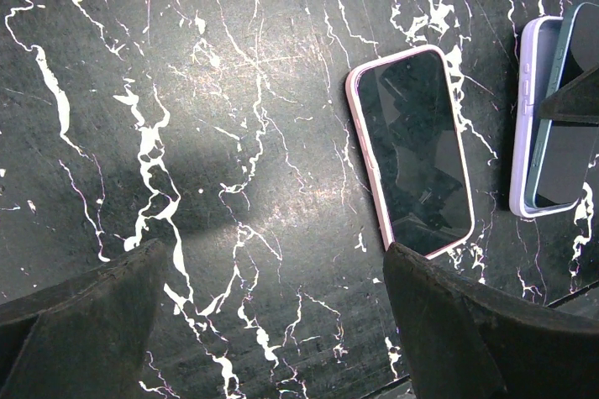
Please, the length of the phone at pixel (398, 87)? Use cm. It's about 15.1 cm long.
